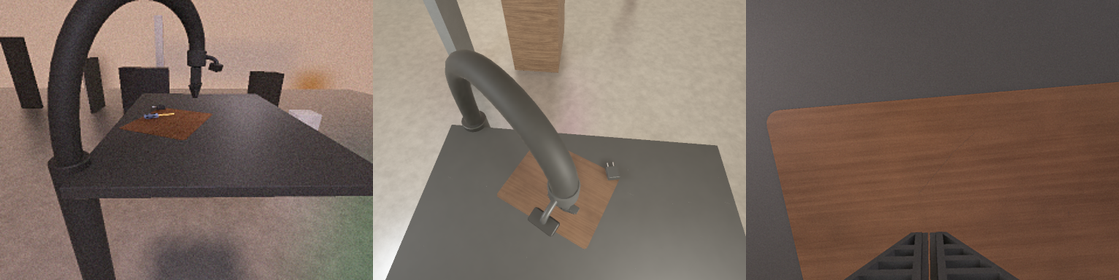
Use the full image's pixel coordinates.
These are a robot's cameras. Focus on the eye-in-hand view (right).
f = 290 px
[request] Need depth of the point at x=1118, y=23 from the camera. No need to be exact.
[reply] Approximately 0.18 m
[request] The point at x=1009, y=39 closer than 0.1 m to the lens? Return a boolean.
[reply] False
